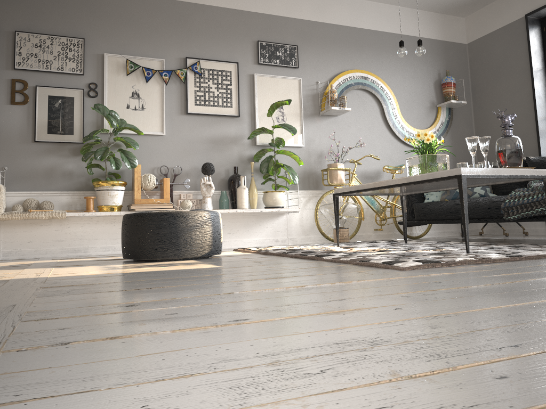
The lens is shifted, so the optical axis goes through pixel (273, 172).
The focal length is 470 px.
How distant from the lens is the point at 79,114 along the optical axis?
4.46 meters

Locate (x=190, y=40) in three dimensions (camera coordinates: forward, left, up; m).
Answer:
(4.99, 0.88, 1.39)

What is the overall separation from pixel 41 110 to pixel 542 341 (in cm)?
446

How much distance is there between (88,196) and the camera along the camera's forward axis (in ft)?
14.5

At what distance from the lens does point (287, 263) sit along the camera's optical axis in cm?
267

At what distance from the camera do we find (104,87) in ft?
15.0

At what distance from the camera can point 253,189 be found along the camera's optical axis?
4802 millimetres

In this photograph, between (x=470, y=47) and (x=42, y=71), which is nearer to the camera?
(x=42, y=71)

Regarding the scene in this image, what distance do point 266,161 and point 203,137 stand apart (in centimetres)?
70

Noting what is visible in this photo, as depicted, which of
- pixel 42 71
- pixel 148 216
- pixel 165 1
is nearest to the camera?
pixel 148 216

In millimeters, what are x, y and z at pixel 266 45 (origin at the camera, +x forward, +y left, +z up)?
(5309, 75, 1434)

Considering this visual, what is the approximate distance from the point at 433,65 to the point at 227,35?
9.34ft

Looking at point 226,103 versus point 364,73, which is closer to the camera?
point 226,103

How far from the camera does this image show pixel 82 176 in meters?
4.43

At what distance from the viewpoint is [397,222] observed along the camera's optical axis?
18.8ft

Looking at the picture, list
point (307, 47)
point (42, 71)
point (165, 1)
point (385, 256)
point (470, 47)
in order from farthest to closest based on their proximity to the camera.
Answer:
point (470, 47)
point (307, 47)
point (165, 1)
point (42, 71)
point (385, 256)

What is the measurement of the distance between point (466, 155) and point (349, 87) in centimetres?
194

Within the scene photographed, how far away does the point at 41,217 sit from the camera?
4083mm

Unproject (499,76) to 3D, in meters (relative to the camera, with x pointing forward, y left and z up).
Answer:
(6.02, -2.89, 1.22)

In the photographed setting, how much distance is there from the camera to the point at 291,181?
16.0ft

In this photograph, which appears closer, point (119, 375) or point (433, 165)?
point (119, 375)

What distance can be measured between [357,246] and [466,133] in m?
3.33

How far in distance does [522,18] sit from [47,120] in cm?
546
